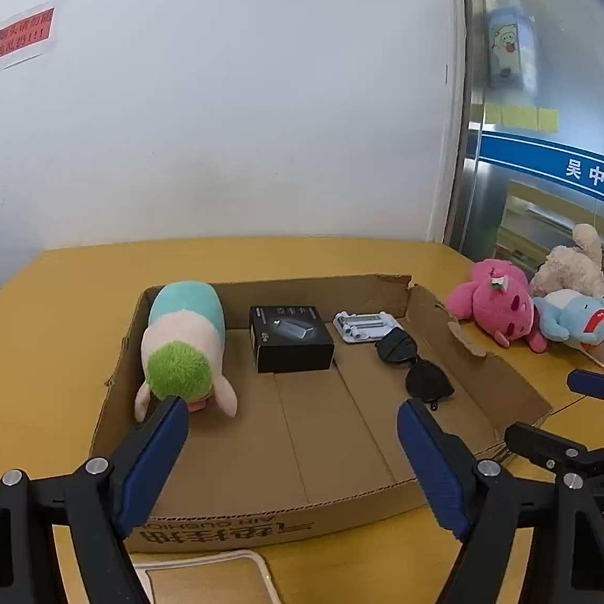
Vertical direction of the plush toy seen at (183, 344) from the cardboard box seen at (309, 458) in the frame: up
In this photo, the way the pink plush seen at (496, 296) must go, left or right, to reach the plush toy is left.
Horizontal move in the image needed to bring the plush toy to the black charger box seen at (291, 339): right.
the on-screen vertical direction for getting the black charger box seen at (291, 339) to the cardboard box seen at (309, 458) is down
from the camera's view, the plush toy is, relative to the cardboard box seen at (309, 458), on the left.
